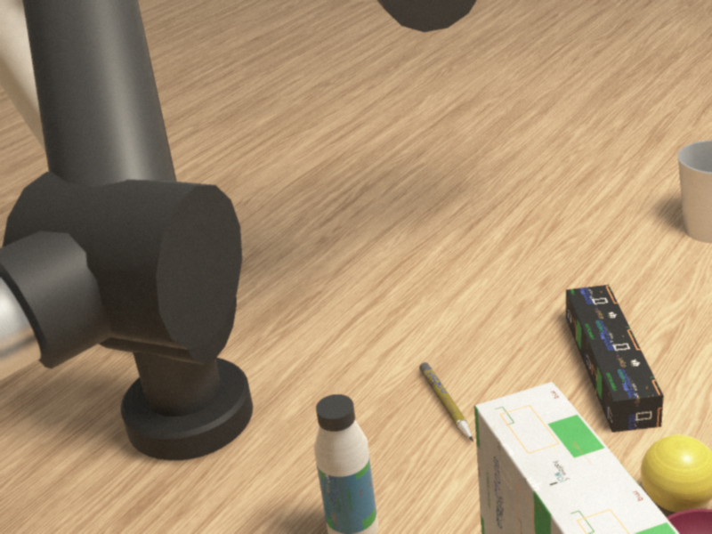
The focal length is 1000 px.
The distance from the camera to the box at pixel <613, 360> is 94.7 cm.
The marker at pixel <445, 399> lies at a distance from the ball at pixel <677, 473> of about 24.4 cm.
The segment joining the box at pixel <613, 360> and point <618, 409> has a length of 6.0 cm.
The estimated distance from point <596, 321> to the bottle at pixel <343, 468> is 34.3 cm.
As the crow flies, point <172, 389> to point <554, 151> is 71.8 cm.
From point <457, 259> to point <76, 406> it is 46.9 cm.
